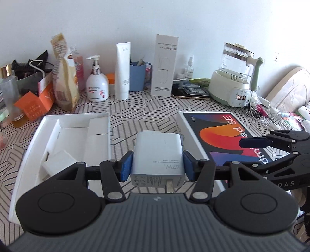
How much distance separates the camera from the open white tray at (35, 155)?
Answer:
It's 19 cm away.
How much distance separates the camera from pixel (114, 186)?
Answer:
It's 7 cm away.
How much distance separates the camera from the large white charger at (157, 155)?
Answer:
It's 14 cm away.
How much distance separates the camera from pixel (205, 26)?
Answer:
It's 51 cm away.
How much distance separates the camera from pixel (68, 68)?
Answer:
It's 29 cm away.
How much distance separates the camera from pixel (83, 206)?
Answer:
It's 5 cm away.
